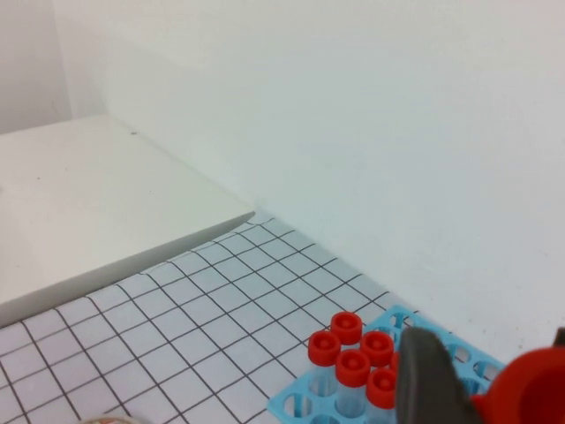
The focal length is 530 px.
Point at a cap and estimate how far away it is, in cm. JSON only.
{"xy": [346, 326], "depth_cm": 49.5}
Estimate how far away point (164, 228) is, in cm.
81.8
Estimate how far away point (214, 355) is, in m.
0.588
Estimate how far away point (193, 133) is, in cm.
92.9
